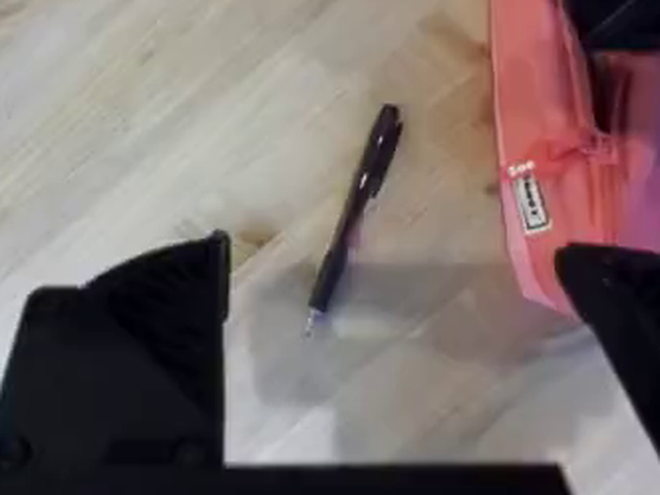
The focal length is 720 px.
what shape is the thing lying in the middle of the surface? long and thin
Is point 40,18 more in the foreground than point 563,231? no
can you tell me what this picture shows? a black pen lies on a light wooden surface near a coral pink zippered pouch, with dark gripper fingers at the edges.
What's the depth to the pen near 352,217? ~42.7 cm
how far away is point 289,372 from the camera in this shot ~42.4 cm
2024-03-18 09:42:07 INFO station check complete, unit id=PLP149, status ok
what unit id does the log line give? PLP149
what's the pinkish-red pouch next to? it's to the right of a black pen on the wooden surface.
